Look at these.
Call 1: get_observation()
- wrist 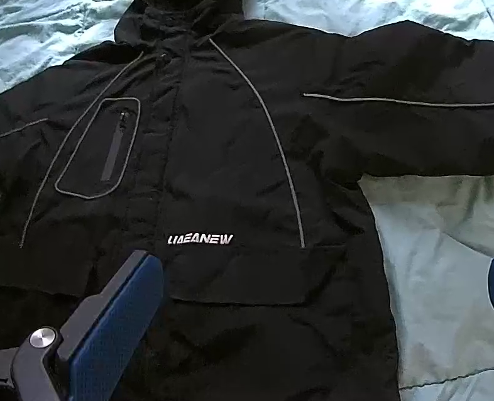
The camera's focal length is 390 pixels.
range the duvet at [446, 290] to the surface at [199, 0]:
58.2 centimetres
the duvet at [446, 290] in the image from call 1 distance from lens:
36.6 centimetres
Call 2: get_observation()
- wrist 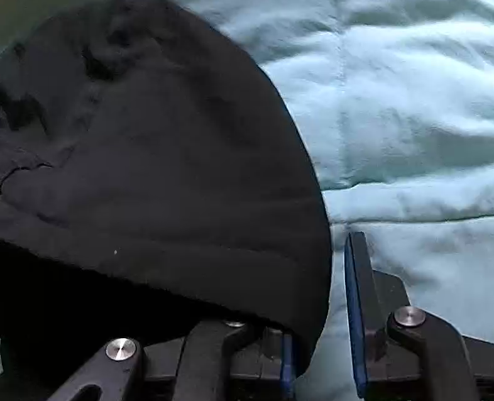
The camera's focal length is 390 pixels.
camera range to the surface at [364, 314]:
8.1 centimetres
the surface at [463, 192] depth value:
19.0 centimetres
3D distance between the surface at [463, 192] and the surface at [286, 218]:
12.3 centimetres
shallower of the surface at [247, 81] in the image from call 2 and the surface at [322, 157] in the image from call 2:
the surface at [247, 81] in the image from call 2
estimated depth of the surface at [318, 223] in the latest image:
12.8 centimetres
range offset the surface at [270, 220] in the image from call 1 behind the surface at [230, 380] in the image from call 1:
6.7 centimetres
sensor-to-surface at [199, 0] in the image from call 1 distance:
59.9 centimetres
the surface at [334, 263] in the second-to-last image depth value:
39.5 centimetres
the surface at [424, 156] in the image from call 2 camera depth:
20.2 centimetres
